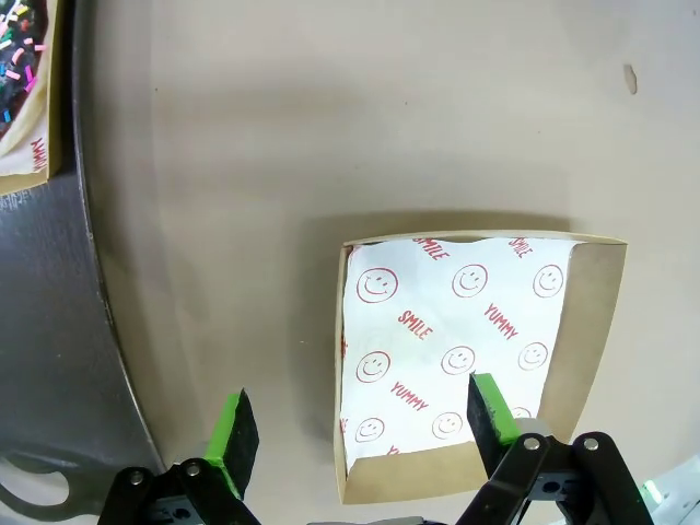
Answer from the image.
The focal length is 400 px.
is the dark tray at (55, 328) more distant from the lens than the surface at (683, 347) no
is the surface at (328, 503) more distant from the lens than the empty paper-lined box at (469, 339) yes
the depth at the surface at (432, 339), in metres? 0.191
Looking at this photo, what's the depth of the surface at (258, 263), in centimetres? 17.0
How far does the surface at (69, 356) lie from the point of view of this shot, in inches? 6.9
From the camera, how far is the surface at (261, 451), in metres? 0.207
